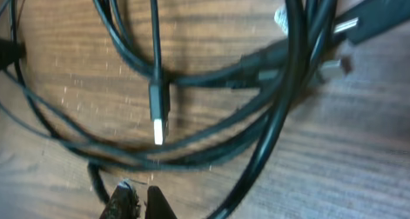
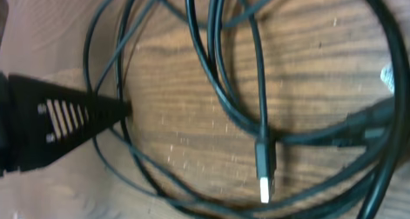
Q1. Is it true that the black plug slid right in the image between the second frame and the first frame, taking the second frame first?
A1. no

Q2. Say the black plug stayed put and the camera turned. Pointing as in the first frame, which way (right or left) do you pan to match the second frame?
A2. left

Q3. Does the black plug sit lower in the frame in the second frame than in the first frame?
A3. yes

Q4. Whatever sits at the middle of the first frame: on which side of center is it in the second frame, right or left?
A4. right

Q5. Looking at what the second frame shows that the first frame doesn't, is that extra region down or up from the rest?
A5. up

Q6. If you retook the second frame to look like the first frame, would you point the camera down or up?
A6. down

